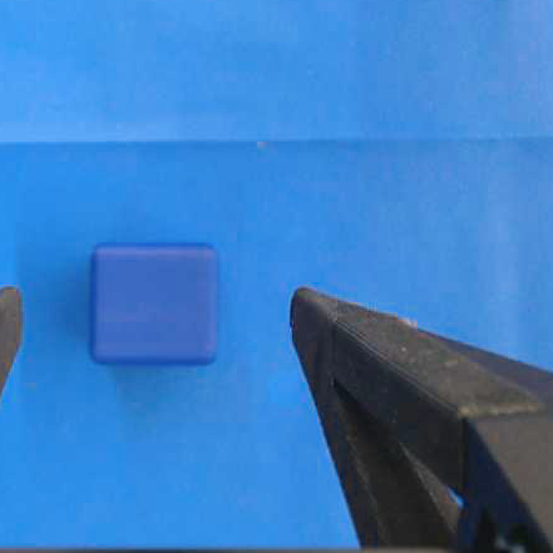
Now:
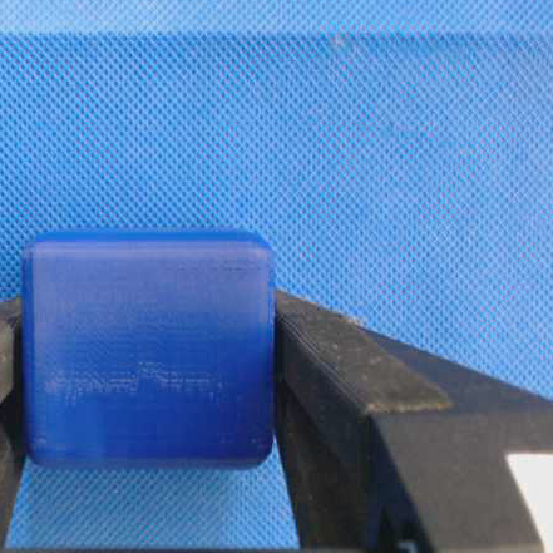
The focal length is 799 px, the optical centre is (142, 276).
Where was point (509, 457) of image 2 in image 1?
moved
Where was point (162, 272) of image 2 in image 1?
[158, 271]
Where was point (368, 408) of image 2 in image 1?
on the gripper
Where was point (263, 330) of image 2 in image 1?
moved
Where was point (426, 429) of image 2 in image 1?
on the gripper
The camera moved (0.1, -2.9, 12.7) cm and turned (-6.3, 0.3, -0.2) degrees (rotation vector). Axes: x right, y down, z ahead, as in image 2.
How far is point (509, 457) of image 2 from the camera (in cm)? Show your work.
Same point in image 1: it moved, so can't triangulate
Depth ≈ 8.7 cm
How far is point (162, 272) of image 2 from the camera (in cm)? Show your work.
Same point in image 1: (158, 271)
Lens distortion: small
With the camera's turn undone = (158, 271) rotated by (6.3, -0.3, 0.2) degrees = (154, 183)
Parallax in y = 183 - 272 = -89 px
Pixels from centre = 183 - 276 = -93 px
Depth = (focal length × move down - pixels from centre × move ahead) / parallax = (799 × (-2.9) - (-93) × 12.7) / (-89) = (-2317.1 - (-1181.1)) / (-89) = -1136 / (-89) = 12.8 cm
